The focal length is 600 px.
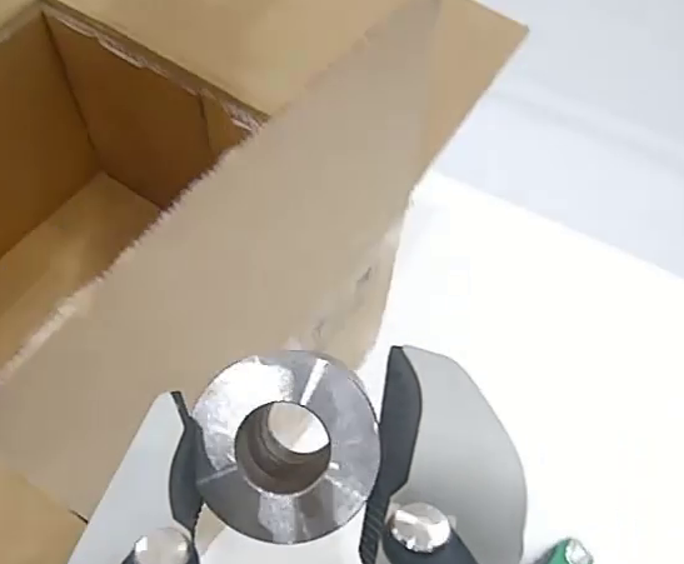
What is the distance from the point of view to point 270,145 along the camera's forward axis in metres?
0.210

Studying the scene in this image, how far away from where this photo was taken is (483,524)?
0.289 feet

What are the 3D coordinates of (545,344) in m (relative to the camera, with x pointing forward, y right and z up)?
(0.480, 0.158, -0.056)

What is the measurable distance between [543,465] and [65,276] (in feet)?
1.312

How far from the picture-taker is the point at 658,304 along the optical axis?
50.9 centimetres

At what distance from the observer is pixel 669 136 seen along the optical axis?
156.5 cm

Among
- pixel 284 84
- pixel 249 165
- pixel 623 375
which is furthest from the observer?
pixel 623 375

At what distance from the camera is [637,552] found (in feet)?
1.297

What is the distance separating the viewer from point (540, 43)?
173.6 cm

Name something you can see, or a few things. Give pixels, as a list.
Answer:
- ring (285, 448)

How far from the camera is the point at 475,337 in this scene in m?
0.480

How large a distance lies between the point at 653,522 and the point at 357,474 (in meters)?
0.390

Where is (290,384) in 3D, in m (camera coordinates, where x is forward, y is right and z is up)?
(0.117, -0.011, -0.022)

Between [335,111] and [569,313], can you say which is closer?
[335,111]

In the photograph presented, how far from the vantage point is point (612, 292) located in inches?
20.16

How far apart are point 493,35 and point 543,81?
1391 mm

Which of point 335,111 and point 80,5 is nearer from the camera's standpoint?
point 335,111

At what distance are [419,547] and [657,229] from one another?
1.491m
